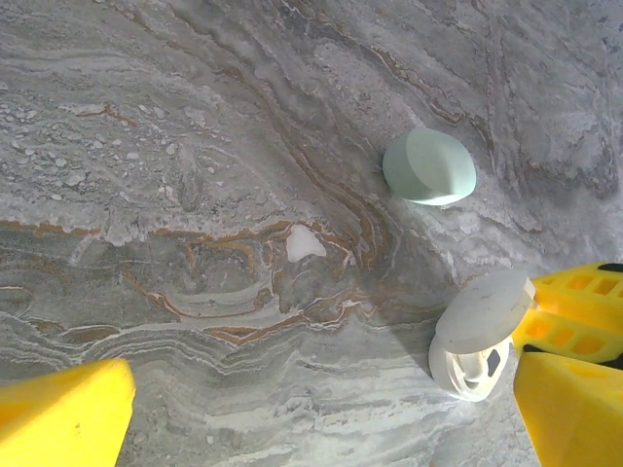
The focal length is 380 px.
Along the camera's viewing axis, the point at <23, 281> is 122 millimetres out.
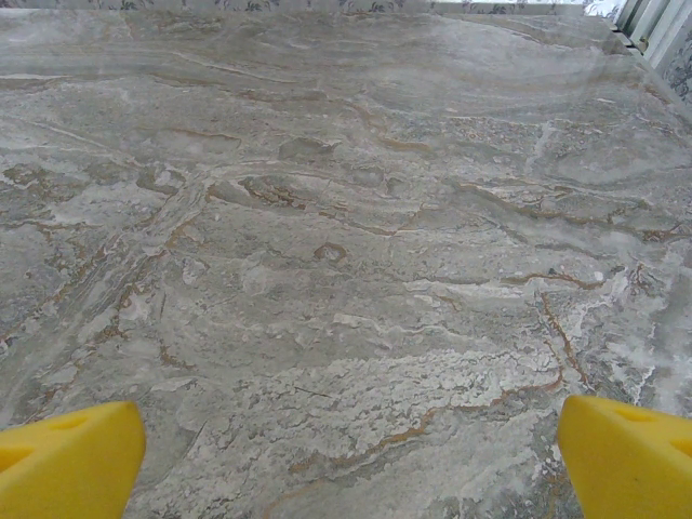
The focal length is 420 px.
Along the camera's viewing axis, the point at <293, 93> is 282 millimetres out.
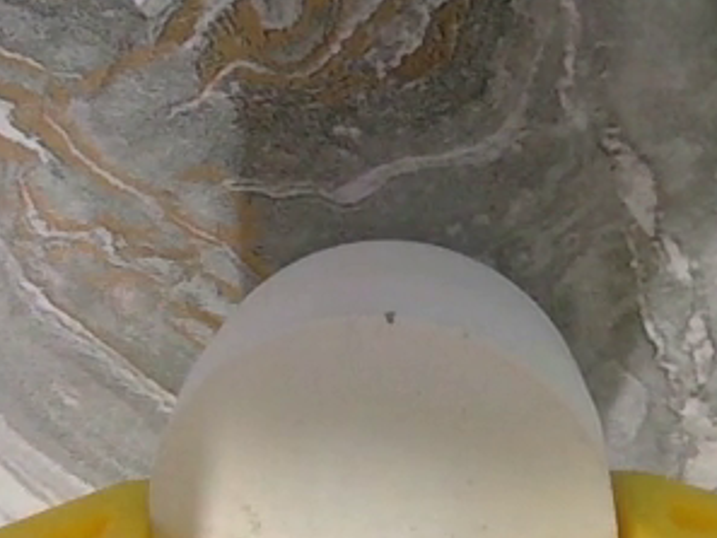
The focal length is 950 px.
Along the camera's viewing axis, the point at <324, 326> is 76 millimetres out.
